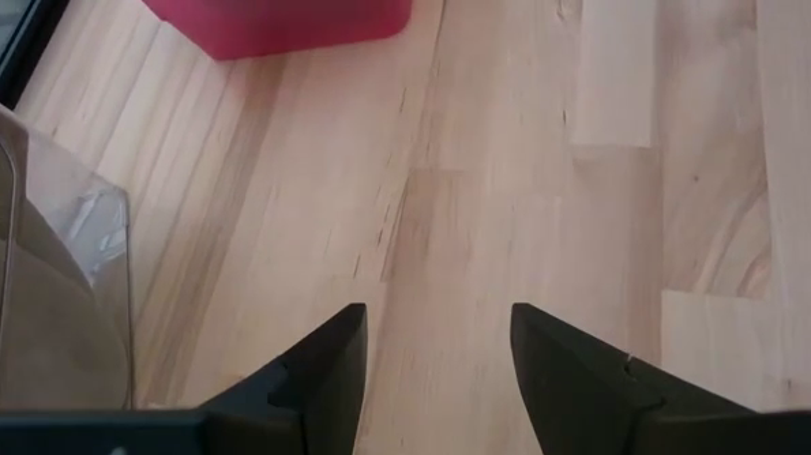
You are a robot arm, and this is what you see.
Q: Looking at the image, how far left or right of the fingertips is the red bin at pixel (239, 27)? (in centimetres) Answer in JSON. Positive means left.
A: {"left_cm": 13.0}
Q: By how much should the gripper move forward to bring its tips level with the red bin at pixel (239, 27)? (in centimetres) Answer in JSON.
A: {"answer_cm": 25.9}
